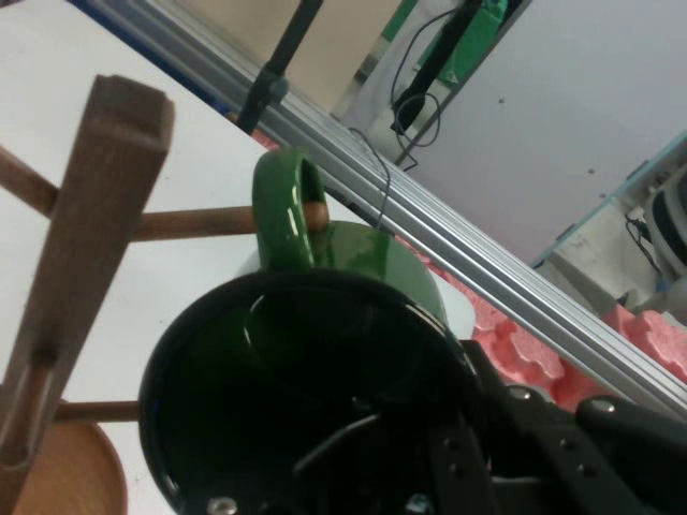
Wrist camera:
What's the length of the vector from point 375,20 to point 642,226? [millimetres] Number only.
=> 2620
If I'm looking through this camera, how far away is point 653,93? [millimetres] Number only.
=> 988
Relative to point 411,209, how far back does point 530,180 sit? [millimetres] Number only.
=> 163
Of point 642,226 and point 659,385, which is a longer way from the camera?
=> point 642,226
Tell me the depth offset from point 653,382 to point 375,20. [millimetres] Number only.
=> -160
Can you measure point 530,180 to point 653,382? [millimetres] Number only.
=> 379
